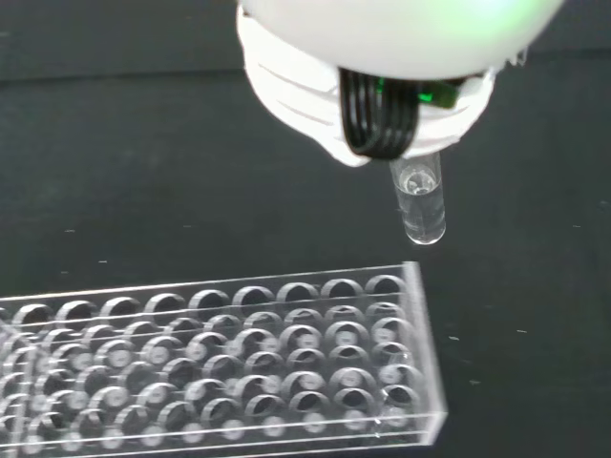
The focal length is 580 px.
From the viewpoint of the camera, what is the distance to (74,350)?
0.38 meters

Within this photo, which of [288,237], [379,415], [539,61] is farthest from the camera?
[539,61]

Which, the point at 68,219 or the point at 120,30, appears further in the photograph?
the point at 120,30

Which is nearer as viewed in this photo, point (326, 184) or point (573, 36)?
point (326, 184)

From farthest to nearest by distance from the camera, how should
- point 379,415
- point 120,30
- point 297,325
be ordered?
point 120,30 → point 297,325 → point 379,415

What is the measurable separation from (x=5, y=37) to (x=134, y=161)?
0.21 m

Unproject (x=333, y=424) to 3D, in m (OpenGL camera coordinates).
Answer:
(0.015, -0.114, -0.344)

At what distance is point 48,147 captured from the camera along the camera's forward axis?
472mm

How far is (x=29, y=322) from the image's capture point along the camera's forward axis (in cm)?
38.4

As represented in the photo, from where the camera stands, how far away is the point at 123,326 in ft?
1.26

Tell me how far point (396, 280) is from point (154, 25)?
0.35m

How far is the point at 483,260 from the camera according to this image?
0.40 meters

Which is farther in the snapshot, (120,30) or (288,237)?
(120,30)

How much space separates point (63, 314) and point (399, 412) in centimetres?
22.4

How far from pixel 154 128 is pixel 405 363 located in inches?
10.77

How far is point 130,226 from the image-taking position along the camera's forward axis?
1.405ft

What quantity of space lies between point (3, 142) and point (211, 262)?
214mm

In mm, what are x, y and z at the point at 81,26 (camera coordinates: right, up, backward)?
(-209, 189, -544)

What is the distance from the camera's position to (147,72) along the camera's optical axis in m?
0.51

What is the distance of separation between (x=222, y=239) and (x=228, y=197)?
37 millimetres

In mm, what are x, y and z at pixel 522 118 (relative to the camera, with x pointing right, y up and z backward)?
(167, 87, -458)

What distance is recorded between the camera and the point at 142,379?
366 mm

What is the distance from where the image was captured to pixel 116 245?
1.379 feet
